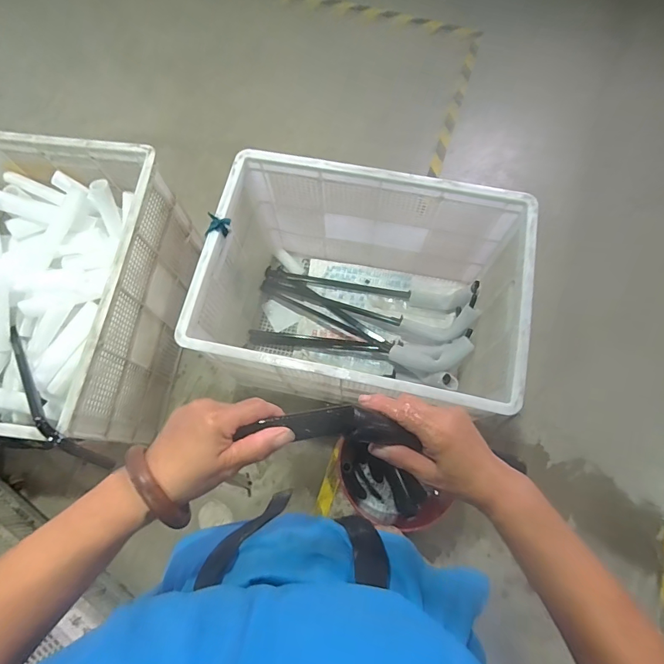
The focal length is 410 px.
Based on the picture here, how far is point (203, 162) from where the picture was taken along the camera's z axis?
6.253ft

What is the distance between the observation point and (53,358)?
1.23 meters

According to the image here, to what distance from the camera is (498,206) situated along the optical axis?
1110mm

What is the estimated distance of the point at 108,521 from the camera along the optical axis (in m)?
0.31

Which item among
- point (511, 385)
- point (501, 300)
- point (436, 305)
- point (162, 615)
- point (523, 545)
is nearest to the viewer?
point (162, 615)

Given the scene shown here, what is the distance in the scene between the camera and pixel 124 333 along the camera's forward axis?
117.8cm

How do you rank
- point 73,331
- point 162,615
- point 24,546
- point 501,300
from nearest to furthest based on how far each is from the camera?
point 162,615
point 24,546
point 501,300
point 73,331

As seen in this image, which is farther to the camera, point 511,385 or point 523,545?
point 511,385

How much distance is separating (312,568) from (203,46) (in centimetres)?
243.8

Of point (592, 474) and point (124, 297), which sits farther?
point (592, 474)

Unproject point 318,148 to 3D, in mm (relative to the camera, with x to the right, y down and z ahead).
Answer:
(-59, -818, 1836)

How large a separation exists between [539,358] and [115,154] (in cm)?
158.6

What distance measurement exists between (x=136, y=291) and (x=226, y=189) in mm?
403

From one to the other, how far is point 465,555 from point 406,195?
1129 mm

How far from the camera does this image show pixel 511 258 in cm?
111.8

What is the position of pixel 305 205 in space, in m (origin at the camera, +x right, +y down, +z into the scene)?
(-0.086, -0.407, 1.331)

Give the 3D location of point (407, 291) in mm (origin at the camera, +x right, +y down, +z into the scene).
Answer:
(285, -153, 1548)

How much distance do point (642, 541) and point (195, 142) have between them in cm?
233.2

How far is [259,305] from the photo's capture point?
5.040 ft

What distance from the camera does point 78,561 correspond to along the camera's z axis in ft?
0.98

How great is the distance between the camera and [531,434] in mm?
1362

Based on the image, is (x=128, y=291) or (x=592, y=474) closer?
(x=128, y=291)

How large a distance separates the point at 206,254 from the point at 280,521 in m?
0.76
